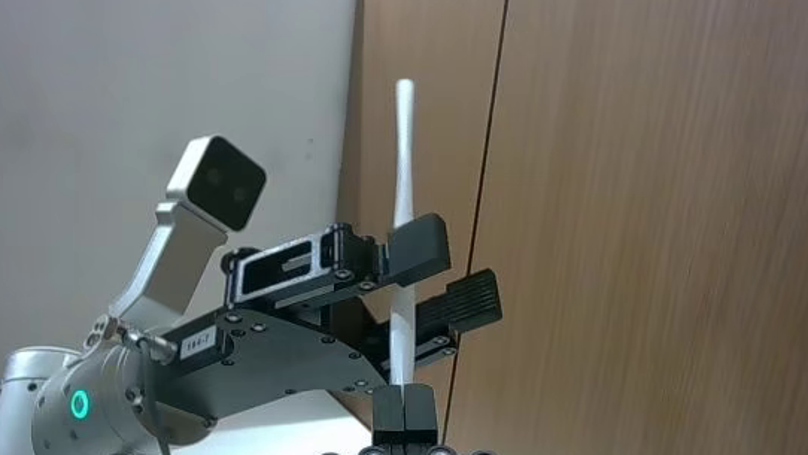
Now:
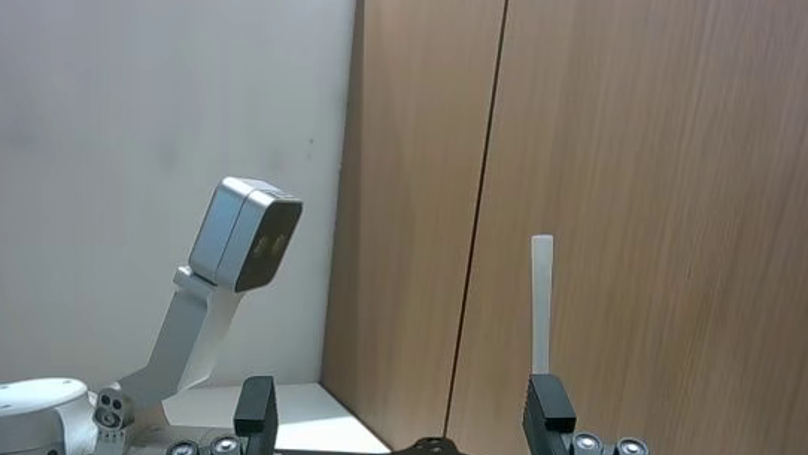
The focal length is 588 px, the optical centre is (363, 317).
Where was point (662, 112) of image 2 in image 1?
[662, 111]
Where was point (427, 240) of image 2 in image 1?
hidden
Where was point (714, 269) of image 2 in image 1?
[714, 268]
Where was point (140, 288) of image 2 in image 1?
hidden
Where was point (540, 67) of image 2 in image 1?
[540, 66]
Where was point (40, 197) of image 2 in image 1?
[40, 197]
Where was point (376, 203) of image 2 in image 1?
[376, 202]
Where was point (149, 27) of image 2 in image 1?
[149, 26]
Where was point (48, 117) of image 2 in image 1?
[48, 116]
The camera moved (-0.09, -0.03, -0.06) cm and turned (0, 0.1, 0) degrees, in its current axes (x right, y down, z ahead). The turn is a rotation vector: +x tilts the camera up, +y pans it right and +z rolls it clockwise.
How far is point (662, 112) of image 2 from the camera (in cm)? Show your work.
Same point in image 1: (662, 111)
Lens distortion: small
Corrected for the turn = (662, 111) rotated by (0, -0.1, 0) degrees = (661, 111)
Disparity in x = 661 - 662 = -1 px, too small to triangulate
Depth by eye ≈ 40.0 cm
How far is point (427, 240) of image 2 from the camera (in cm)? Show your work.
Same point in image 1: hidden, so can't triangulate
Depth by eye ≈ 66.6 cm
